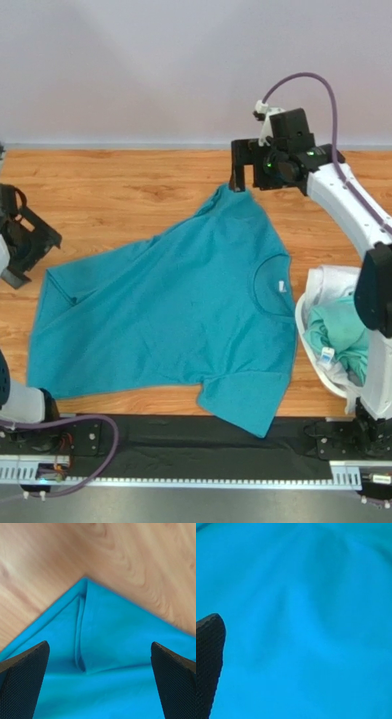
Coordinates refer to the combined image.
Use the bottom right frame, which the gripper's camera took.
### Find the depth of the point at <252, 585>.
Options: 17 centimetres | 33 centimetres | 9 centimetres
33 centimetres

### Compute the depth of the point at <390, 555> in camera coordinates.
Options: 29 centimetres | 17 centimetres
29 centimetres

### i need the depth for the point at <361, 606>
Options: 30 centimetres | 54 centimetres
30 centimetres

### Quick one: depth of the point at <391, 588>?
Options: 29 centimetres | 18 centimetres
29 centimetres

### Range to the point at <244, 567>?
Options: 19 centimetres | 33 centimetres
33 centimetres

